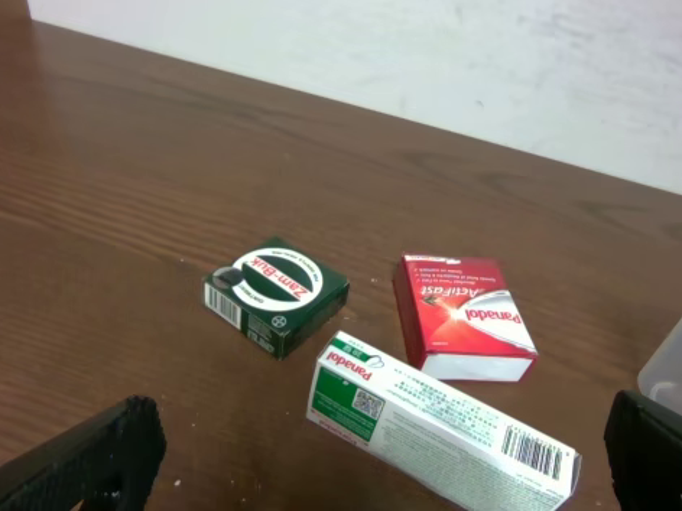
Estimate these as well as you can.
In the wrist camera image, does the red box at (467, 338) need to be moved right or left to be at the green square box at (278, 293)?
=> Left.
Is the red box at (467, 338) thinner than 0.18 meters in width? Return a boolean.
=> True
From what you can see, is the green square box at (278, 293) too wide to fit between fingers opened to 0.14 meters? Return a boolean.
=> False
